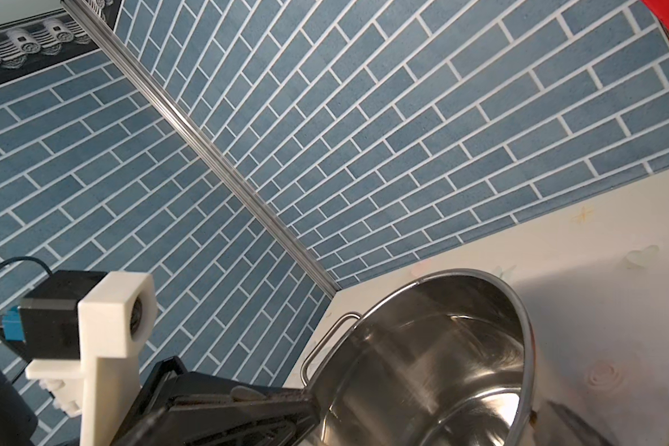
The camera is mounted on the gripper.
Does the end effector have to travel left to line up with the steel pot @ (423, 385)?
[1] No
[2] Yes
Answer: 1
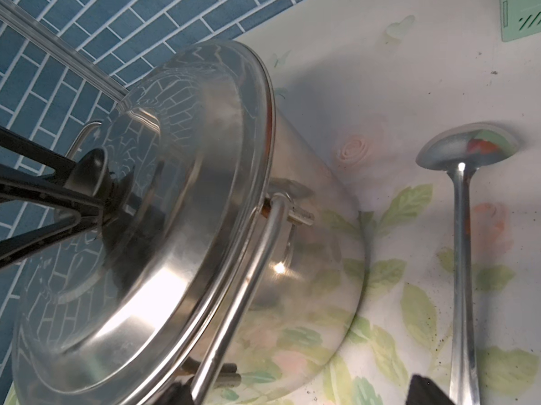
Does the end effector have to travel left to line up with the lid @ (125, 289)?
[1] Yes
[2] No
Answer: 1
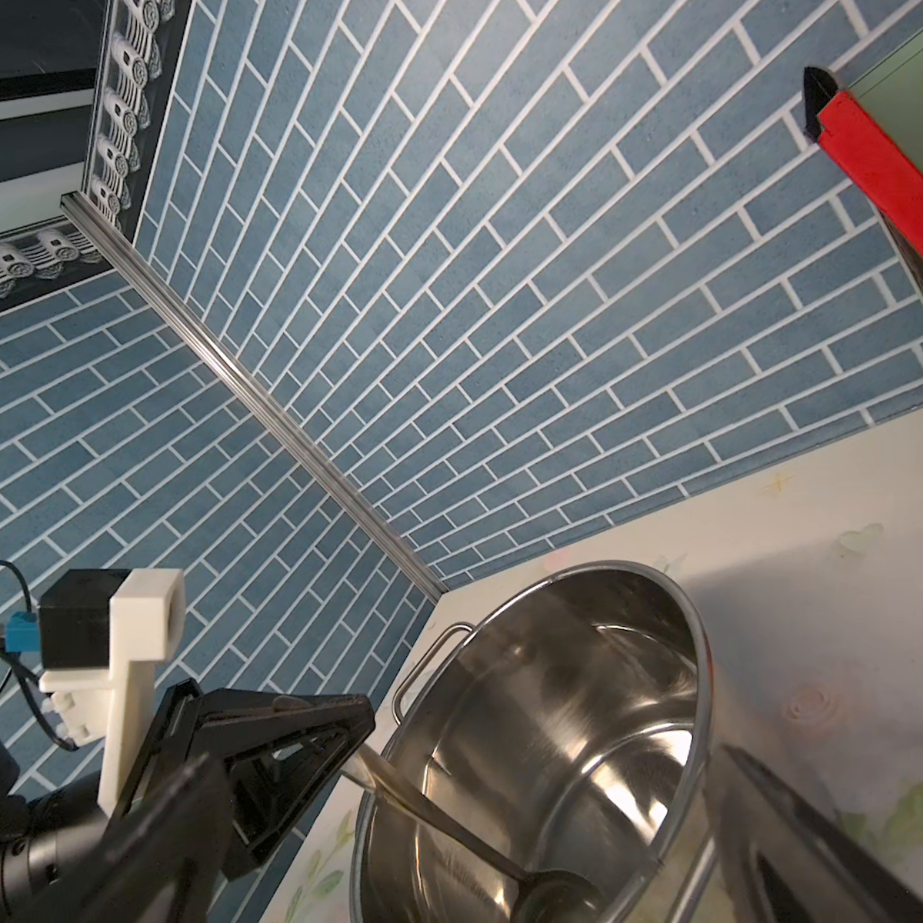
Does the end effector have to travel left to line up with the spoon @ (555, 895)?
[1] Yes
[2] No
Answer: 2
